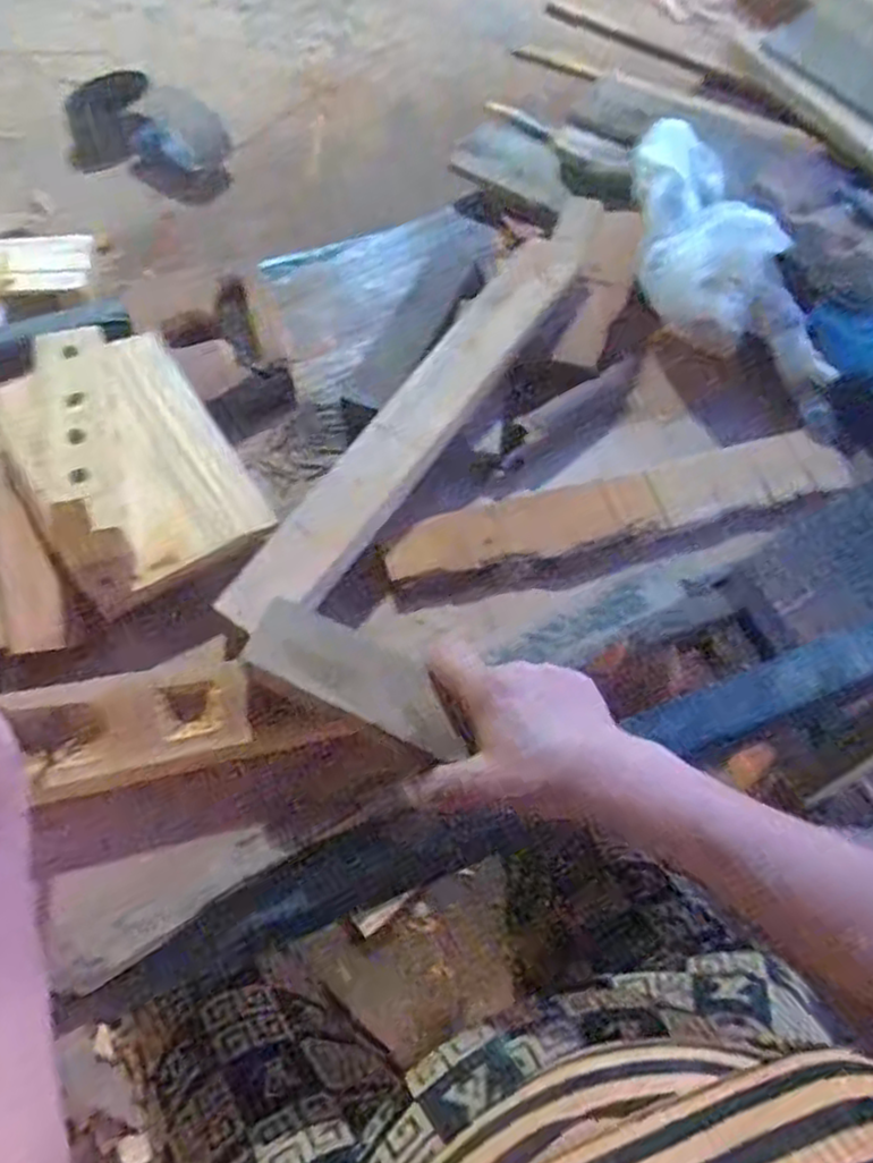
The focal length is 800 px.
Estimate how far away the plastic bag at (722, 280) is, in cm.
61.6
